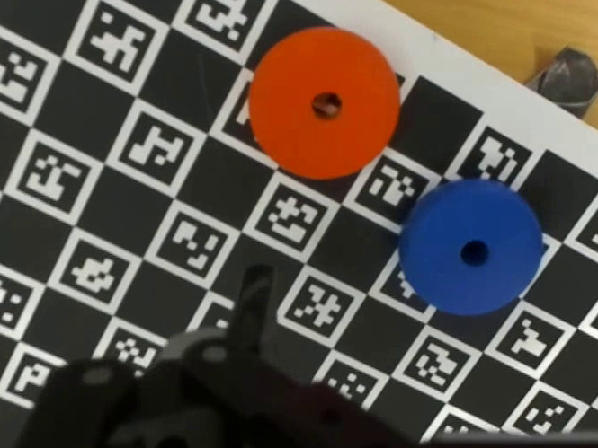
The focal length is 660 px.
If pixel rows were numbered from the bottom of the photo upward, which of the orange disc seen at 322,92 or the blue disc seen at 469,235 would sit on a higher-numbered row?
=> the orange disc
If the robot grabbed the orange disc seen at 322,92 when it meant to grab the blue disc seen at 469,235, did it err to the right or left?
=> left
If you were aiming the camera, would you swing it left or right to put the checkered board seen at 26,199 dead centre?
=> left
